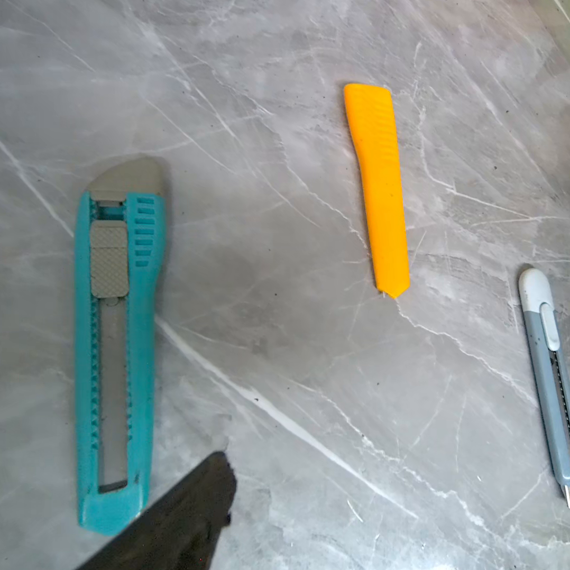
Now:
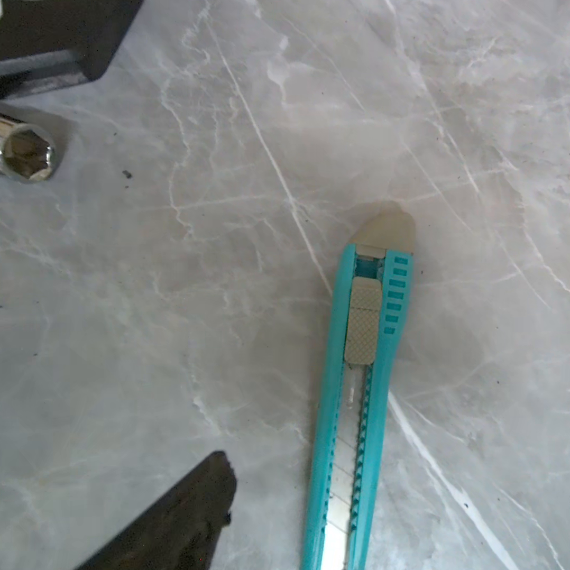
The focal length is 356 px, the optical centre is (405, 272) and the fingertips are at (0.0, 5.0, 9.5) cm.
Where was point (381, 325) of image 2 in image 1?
[130, 260]
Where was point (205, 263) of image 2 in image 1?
out of view
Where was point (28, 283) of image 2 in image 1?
out of view
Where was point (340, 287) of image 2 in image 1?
[79, 232]
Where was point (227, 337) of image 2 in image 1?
out of view
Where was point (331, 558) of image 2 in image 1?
[110, 471]
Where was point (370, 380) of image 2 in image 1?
[129, 311]
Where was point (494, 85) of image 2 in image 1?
[239, 42]
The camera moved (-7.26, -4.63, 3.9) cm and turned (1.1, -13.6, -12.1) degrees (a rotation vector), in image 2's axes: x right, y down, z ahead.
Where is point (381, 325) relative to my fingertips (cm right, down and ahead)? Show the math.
In image 1: (130, 260)
Lens distortion: small
Without the rotation = (130, 260) rotated by (-1.1, 13.6, 12.1) degrees = (252, 226)
Disparity in x = 252 - 381 = -129 px
Pixels from centre = 252 - 405 = -153 px
Depth = (focal length * move right - pixels from centre * move ahead) / disparity = (356 * (-7.26) - (-153) * 3.9) / (-129) = (-2584.56 - (-596.7)) / (-129) = -1987.86 / (-129) = 15.4 cm
Right of the camera: about -1.1 cm
Down from the camera: about 2.1 cm
From the fingertips = (right, down, depth) - fingertips = (-1.1, 2.1, 15.4) - (0.0, 5.0, 9.5) = (-1.1, -2.9, 5.9) cm
Would closing now pinch that exact spot? no
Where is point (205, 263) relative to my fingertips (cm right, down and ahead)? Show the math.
In image 1: out of view, so can't triangulate
Depth by eye: about 15.4 cm
Right of the camera = (x - centre x) * depth / focal length = (205 - 405) * 15.4 / 356 = -8.7 cm
Down from the camera = (y - centre y) * depth / focal length = (263 - 272) * 15.4 / 356 = -0.4 cm
From the fingertips = (right, down, depth) - fingertips = (-8.7, -0.4, 15.4) - (0.0, 5.0, 9.5) = (-8.7, -5.4, 5.9) cm
Would closing now pinch that exact spot? no
